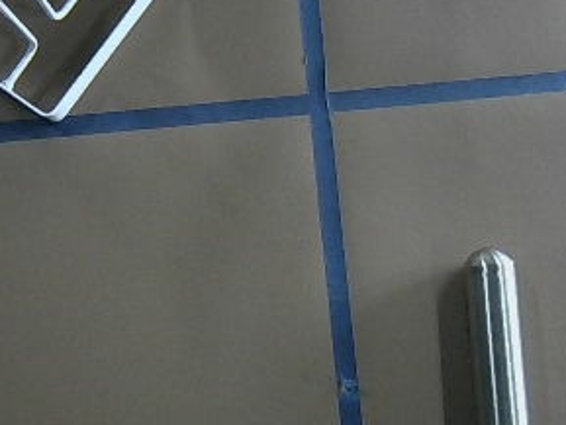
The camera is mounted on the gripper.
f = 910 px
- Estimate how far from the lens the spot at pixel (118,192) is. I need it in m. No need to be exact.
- 0.43 metres from the camera.
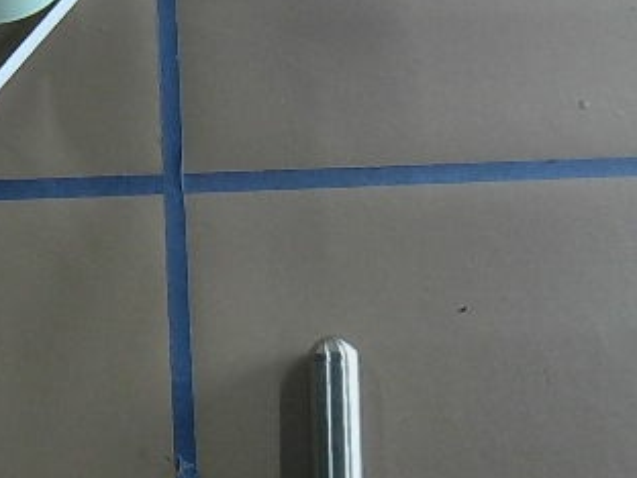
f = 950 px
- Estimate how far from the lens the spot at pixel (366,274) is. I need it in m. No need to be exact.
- 0.46 metres from the camera.
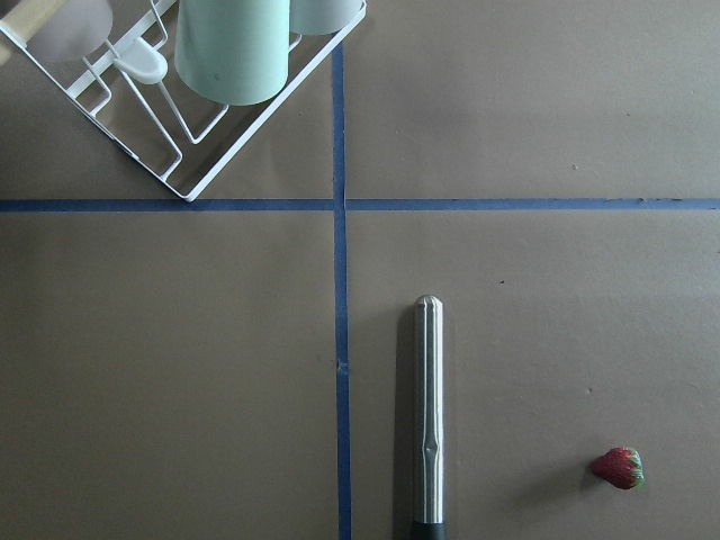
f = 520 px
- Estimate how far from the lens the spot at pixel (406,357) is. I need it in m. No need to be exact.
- 0.43 metres from the camera.
